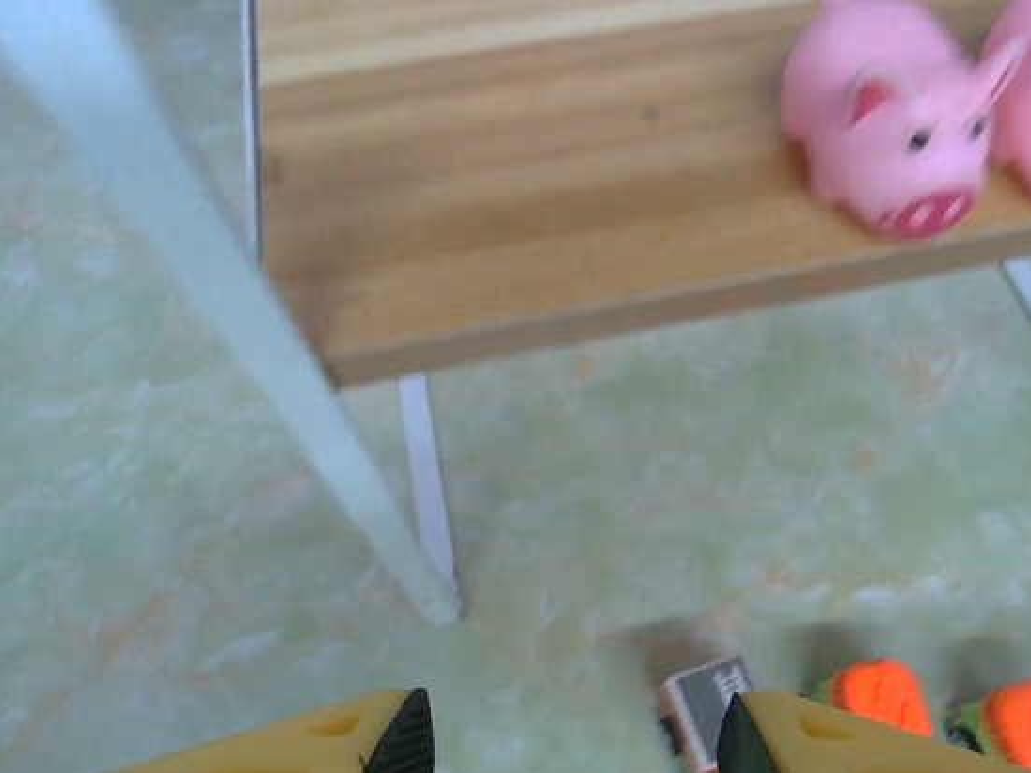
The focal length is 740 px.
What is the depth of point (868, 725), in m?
0.08
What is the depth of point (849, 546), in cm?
28.3
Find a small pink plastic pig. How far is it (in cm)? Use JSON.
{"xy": [885, 102], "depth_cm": 12.7}
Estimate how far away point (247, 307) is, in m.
0.11
